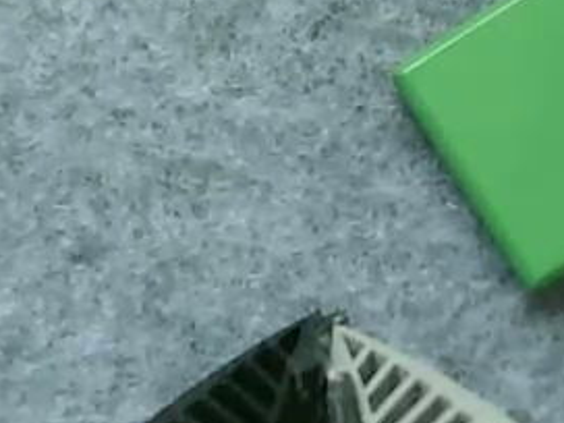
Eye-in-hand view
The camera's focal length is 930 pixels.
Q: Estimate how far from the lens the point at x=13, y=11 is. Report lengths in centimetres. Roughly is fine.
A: ~14 centimeters
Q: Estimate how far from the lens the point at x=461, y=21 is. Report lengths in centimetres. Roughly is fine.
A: ~13 centimeters
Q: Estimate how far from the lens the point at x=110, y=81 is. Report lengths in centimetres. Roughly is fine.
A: ~14 centimeters
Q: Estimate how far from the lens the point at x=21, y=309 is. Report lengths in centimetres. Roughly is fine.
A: ~14 centimeters
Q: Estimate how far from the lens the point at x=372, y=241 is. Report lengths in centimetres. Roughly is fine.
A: ~13 centimeters
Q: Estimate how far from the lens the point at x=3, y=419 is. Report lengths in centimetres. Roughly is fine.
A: ~14 centimeters
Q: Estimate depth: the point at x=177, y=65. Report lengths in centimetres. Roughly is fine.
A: ~14 centimeters
